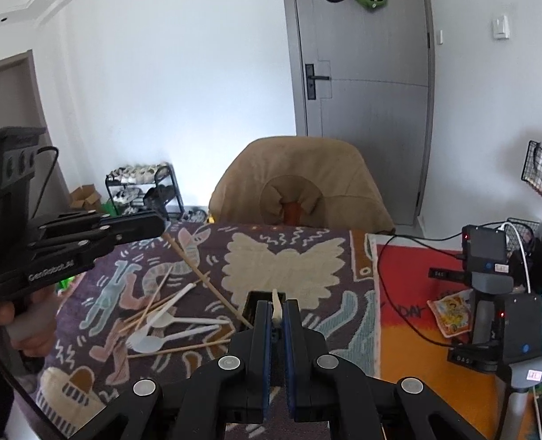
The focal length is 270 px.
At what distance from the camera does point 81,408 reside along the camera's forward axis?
0.917 ft

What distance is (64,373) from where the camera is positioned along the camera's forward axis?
0.333 m

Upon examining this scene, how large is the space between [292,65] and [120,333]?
1613 mm

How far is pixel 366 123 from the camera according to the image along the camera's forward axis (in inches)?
61.60

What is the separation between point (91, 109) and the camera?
192.6 cm

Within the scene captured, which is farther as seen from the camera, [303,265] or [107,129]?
[107,129]

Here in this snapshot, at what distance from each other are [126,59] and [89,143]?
0.949 metres

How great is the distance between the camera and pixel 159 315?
44.4 cm

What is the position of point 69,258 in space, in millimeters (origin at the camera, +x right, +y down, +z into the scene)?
(-119, 20, 129)

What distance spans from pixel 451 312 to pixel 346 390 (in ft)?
1.446

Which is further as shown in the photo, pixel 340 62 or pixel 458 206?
pixel 340 62

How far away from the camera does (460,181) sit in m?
1.037

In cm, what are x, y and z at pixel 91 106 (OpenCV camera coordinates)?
(-159.0, -104.2, 190.5)

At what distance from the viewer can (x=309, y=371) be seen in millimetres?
73

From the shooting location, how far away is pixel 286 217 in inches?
31.96

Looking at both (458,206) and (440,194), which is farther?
(440,194)

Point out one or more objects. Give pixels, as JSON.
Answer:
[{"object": "white plastic spoon", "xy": [275, 304]}]

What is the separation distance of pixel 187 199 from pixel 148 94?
0.931 metres
